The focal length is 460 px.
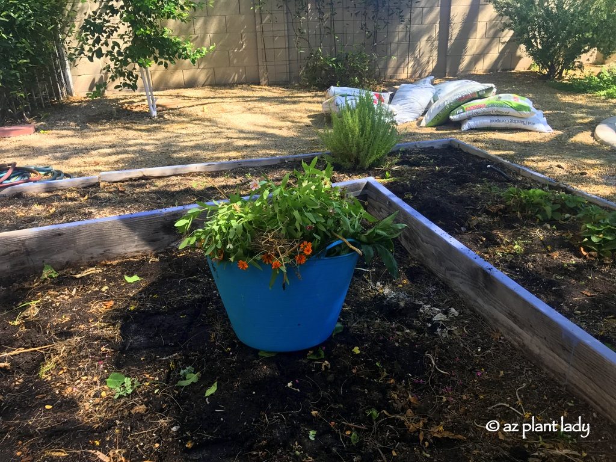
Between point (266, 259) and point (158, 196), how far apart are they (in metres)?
1.99

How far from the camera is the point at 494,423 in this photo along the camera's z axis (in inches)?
59.1

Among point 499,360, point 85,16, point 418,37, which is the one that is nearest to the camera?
point 499,360

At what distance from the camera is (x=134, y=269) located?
8.04ft

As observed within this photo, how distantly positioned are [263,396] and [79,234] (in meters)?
1.44

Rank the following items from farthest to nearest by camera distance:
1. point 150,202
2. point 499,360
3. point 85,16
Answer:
point 85,16 > point 150,202 > point 499,360

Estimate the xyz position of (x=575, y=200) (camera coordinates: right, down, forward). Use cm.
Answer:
(161, -18, 275)

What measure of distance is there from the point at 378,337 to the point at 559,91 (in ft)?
24.3

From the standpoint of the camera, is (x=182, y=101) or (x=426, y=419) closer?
(x=426, y=419)

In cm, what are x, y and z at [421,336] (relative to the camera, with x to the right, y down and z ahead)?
(48, 45, 192)

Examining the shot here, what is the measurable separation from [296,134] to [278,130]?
0.33 metres

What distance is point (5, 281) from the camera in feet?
7.55

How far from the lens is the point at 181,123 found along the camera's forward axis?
6043mm

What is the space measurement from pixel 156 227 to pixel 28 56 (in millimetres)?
4970

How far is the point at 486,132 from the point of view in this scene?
5.23 m

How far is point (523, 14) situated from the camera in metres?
7.68

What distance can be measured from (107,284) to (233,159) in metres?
2.28

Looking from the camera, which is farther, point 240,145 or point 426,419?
point 240,145

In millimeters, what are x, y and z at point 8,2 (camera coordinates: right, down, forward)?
(-3500, -2664, 5320)

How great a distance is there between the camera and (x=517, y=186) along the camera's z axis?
3.24 m

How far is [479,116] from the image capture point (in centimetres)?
534

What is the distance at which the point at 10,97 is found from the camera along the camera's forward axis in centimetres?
601

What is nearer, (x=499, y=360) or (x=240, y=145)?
(x=499, y=360)
